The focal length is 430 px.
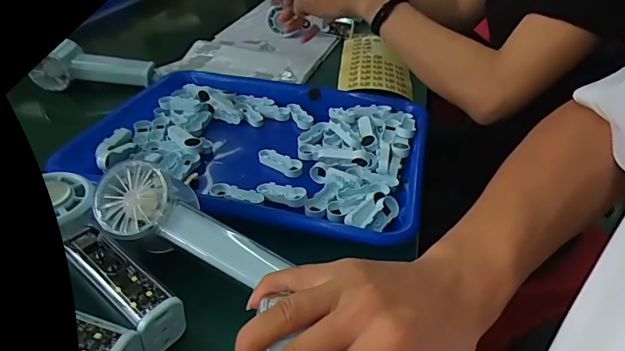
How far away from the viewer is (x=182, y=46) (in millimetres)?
1067

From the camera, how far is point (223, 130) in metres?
0.49

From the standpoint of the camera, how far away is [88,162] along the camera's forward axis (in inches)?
15.40

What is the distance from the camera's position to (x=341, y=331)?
204mm

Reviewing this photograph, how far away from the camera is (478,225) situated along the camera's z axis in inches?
10.63

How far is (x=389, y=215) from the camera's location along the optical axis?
37.0 centimetres

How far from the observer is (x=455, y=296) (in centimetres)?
22.3

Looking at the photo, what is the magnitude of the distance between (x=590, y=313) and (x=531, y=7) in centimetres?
39.6

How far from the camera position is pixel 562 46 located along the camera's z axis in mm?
436

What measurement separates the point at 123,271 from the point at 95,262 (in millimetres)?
20

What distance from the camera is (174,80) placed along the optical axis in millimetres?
527

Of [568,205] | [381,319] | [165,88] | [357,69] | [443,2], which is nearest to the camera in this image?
[381,319]

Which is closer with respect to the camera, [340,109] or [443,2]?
[340,109]

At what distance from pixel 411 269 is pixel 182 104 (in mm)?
346

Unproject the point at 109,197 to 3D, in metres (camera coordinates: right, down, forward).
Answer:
(-0.138, 0.015, 0.293)

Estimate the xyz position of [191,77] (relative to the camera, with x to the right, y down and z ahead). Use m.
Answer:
(-0.151, -0.122, 0.538)

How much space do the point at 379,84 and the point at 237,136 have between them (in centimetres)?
21.2

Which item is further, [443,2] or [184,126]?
[443,2]

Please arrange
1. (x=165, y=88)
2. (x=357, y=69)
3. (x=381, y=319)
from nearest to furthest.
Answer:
(x=381, y=319), (x=165, y=88), (x=357, y=69)

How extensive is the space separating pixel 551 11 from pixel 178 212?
0.46 metres

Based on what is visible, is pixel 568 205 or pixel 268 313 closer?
pixel 268 313

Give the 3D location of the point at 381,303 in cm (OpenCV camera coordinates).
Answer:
(3.3, 6.1, 20.5)

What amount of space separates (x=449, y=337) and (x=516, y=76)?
1.120ft
